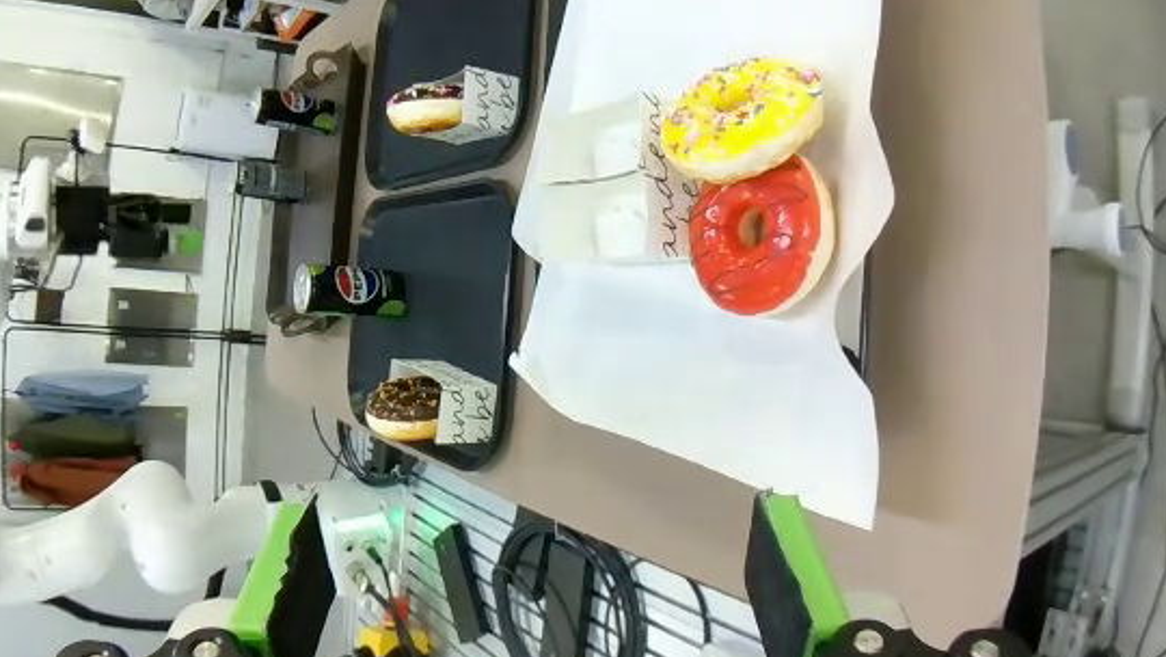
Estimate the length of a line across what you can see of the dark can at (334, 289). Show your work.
True size ≈ 11.9 cm
Endpoints: (294, 288), (404, 292)
Size in pixels = sqrt((404 - 294)^2 + (292 - 288)^2) = 110 px
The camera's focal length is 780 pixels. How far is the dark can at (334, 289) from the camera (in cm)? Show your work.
Depth = focal length * true size / size in pixels = 780 * 11.9 / 110 = 84.4 cm
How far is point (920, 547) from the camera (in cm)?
35.3
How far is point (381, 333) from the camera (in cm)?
88.3
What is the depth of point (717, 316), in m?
0.467
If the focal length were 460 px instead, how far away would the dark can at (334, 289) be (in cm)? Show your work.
Depth = focal length * true size / size in pixels = 460 * 11.9 / 110 = 49.8 cm
